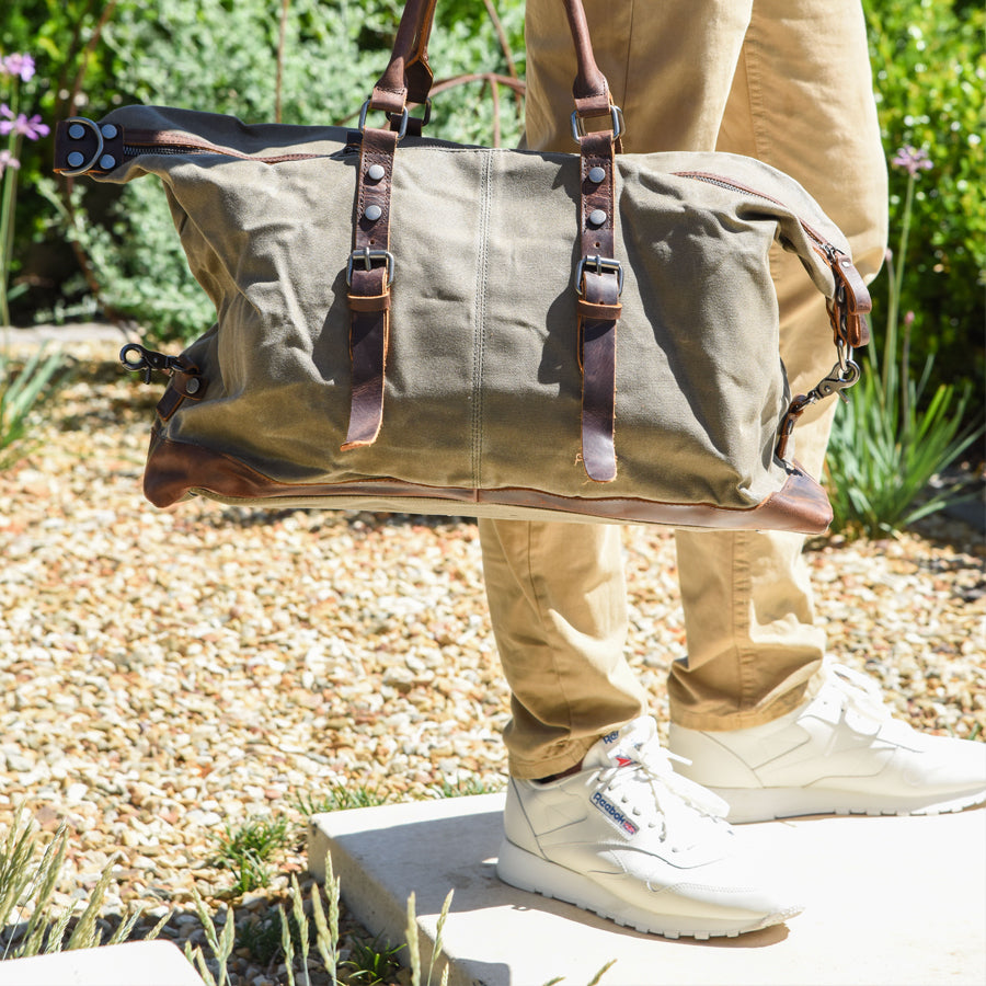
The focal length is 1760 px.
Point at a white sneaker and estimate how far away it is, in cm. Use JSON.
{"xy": [634, 845], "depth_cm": 146.3}
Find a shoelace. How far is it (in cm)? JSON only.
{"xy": [666, 779], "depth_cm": 149.3}
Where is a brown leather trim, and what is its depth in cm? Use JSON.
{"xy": [253, 485], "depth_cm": 129.0}
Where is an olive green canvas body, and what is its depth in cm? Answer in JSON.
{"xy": [476, 325], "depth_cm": 126.0}
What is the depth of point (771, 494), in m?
1.313
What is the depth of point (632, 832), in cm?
146.7
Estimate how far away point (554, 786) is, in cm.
150.2
